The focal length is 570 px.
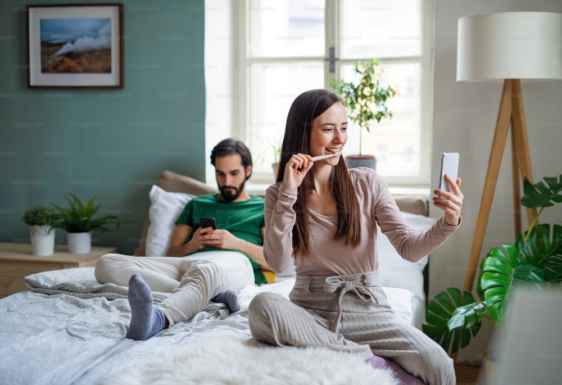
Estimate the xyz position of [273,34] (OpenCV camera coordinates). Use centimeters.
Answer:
(-4, -97, 352)

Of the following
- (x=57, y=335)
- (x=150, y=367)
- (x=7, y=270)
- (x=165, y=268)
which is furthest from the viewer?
(x=7, y=270)

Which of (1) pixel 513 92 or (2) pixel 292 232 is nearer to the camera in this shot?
(2) pixel 292 232

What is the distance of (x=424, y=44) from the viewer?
10.8ft

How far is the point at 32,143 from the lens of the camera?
11.8 feet

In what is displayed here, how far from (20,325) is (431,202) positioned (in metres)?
2.00

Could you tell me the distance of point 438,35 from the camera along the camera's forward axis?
9.37ft

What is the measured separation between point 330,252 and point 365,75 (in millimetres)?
1433

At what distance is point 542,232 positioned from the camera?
2.42 m

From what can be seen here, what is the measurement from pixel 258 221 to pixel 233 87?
1.12 m

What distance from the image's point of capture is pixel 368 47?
3379 mm

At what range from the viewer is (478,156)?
2.84 m

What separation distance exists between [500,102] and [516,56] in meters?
0.31

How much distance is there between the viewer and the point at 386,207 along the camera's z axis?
1.88 m

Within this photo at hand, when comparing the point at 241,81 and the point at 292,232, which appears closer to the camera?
the point at 292,232

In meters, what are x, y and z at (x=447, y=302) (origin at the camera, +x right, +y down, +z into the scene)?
(0.74, 0.49, 2.56)

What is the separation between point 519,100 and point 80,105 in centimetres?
247

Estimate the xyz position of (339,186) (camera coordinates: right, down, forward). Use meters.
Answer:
(0.19, -0.02, 1.88)

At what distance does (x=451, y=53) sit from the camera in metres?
2.85

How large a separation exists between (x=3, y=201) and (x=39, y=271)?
32.7 inches

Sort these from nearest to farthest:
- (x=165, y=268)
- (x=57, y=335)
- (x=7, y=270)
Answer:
(x=57, y=335)
(x=165, y=268)
(x=7, y=270)

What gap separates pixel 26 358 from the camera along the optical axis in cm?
158
